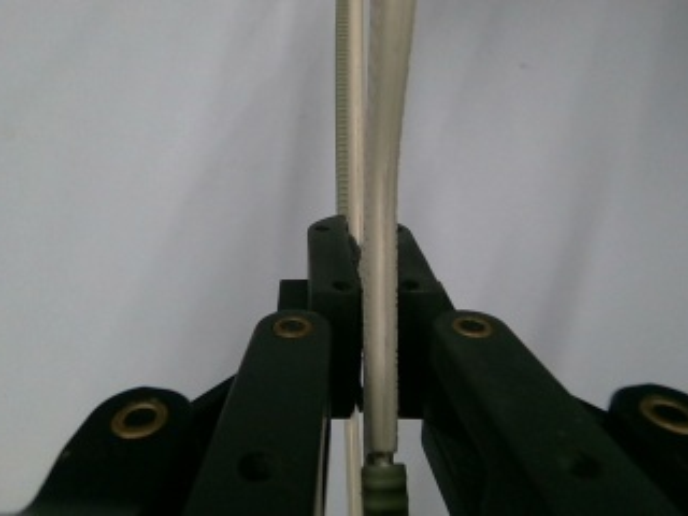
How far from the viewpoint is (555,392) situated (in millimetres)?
64

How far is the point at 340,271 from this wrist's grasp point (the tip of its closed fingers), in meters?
0.017

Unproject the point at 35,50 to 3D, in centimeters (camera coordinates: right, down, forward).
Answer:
(-17.9, -12.0, 26.1)

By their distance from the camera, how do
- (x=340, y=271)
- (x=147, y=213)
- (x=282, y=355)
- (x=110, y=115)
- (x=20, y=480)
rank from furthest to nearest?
(x=110, y=115), (x=147, y=213), (x=20, y=480), (x=340, y=271), (x=282, y=355)

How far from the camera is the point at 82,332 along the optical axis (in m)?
0.198

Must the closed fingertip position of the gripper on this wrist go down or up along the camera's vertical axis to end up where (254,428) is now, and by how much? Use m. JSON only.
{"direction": "down", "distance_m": 0.019}

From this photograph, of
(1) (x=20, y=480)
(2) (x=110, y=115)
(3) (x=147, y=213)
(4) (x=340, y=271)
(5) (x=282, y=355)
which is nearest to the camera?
(5) (x=282, y=355)

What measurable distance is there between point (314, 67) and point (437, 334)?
0.206 metres

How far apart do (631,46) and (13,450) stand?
0.343 metres

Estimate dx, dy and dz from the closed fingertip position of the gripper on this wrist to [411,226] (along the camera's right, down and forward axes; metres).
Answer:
(0.025, -0.016, 0.099)

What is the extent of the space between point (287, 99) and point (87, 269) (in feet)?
0.419

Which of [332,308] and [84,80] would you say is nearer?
[332,308]

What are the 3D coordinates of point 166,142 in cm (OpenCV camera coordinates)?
(-9.0, -5.8, 23.2)

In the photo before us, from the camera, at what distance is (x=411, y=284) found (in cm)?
9.5

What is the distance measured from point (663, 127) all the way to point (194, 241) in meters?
0.227

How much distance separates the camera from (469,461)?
0.228ft

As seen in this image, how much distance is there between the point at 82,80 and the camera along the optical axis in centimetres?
25.1

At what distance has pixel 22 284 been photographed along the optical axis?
8.15 inches

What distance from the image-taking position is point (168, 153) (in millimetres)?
230

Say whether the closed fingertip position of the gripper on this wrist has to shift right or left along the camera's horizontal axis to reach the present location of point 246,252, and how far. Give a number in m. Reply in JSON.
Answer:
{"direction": "left", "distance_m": 0.049}

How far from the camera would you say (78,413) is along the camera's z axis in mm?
184

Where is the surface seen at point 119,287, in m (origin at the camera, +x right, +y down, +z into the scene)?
(-0.101, 0.013, 0.205)

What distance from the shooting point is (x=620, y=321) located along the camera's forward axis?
193 mm

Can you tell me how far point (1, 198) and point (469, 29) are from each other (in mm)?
258

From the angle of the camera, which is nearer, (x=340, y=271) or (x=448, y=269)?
(x=340, y=271)

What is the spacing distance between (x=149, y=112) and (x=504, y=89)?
7.19 inches

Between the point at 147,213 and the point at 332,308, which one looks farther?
the point at 147,213
